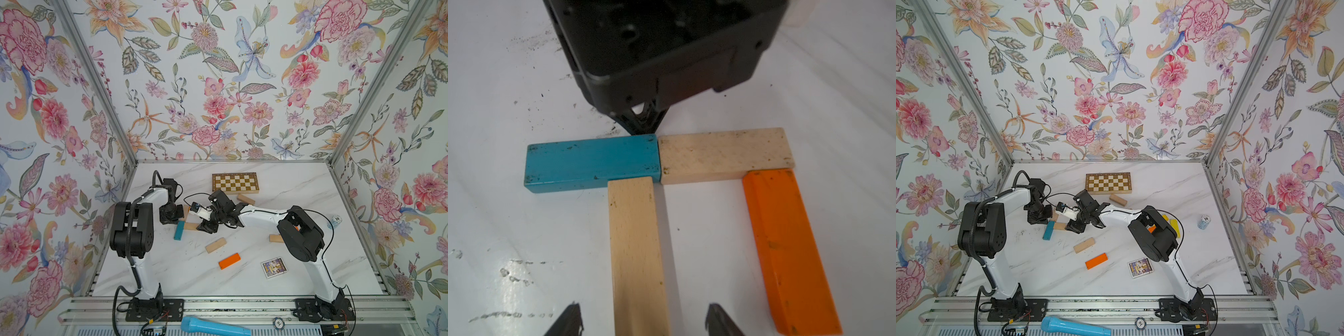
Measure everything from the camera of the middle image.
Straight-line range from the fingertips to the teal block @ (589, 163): 94mm.
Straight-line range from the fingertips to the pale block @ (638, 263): 35mm.
